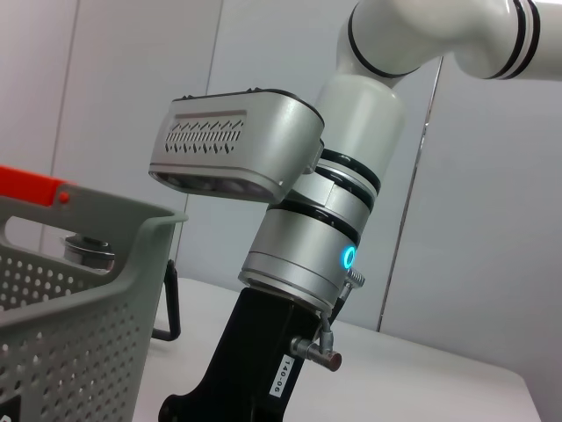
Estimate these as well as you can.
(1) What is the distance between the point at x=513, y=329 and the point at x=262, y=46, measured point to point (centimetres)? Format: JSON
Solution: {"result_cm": 60.7}
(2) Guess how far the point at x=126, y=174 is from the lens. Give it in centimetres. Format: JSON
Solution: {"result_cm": 94.8}
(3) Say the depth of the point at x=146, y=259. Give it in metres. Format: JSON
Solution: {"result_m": 0.320}
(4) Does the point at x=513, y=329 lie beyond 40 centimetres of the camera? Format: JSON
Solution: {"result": true}
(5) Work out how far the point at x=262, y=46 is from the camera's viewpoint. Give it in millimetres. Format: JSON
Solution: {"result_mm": 914}
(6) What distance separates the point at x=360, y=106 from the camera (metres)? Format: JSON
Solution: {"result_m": 0.369}
